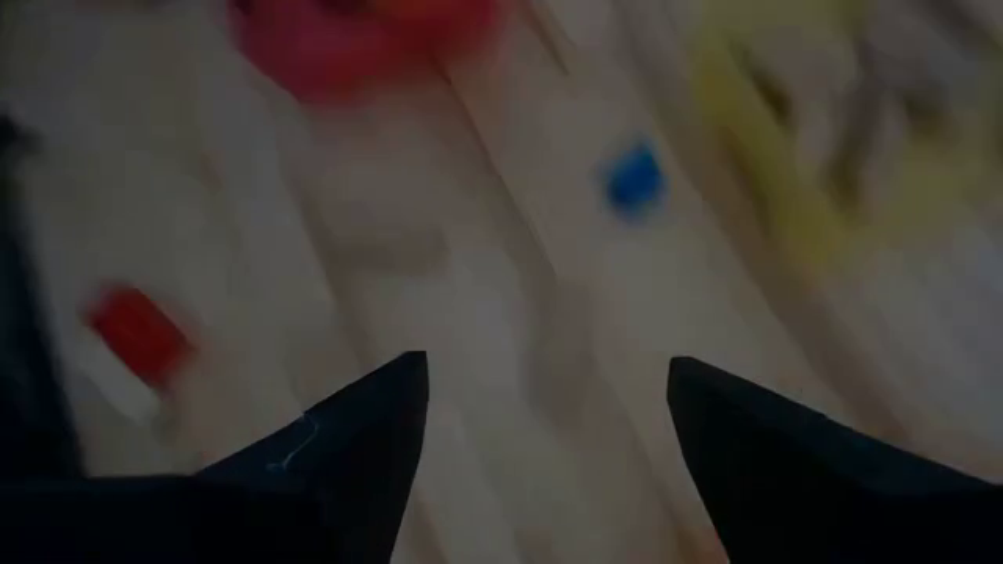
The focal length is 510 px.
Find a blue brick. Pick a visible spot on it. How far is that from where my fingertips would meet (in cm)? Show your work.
Where the fingertips would meet: pixel (554, 370), depth ≈ 10.9 cm
Blue brick: pixel (633, 176), depth ≈ 30.9 cm
Ahead = object depth − fingertip depth = 30.9 − 10.9 = 20.0 cm
Right of the fingertips ≈ 6.8 cm
Down from the fingertips ≈ -8.4 cm
Distance = √(ahead² + right² + down²) = √(20.0² + 6.8² + (-8.4)²) = 22.7 cm
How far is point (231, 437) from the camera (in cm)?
32.5
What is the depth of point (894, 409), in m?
0.294
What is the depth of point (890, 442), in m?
0.290
